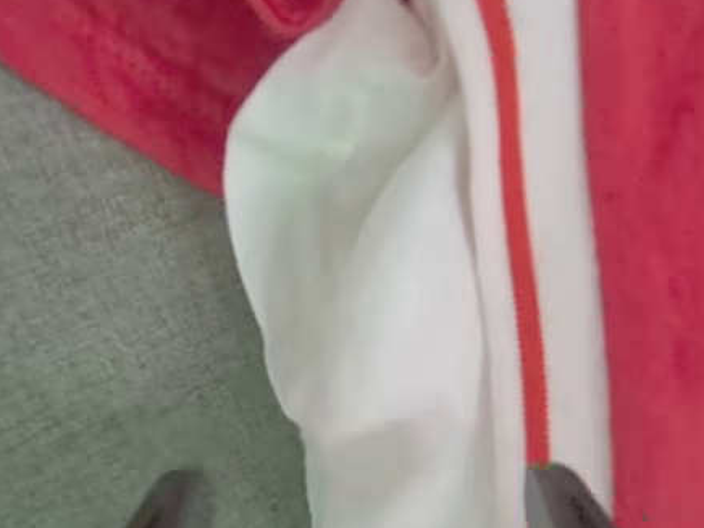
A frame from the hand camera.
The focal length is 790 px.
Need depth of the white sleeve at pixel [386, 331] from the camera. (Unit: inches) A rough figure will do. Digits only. 5
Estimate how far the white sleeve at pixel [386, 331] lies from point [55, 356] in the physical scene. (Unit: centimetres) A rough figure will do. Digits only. 6
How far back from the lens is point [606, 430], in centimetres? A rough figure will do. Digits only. 14
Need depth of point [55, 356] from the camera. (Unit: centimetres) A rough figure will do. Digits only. 14
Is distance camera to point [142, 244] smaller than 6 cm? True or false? false
